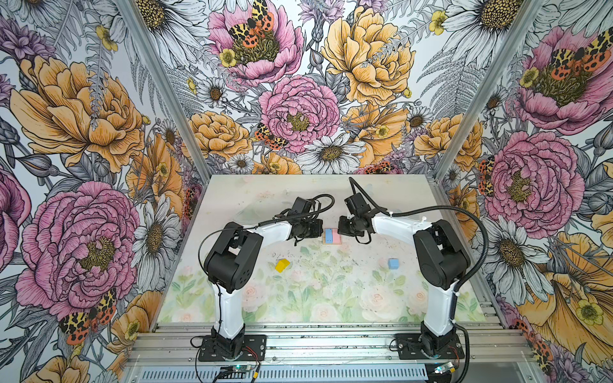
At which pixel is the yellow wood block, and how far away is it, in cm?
(283, 263), 91.9 cm
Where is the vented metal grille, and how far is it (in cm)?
(144, 374), 71.0 cm
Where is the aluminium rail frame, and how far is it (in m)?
(313, 343), 0.775 m
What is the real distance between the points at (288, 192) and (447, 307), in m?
0.79
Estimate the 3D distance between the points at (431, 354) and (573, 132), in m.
0.70
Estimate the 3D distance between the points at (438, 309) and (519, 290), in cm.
41.6
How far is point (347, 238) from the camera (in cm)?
100.7
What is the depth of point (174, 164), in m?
0.98
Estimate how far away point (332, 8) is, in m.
0.75
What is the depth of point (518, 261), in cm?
80.5
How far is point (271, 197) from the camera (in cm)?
114.4
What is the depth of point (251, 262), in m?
0.53
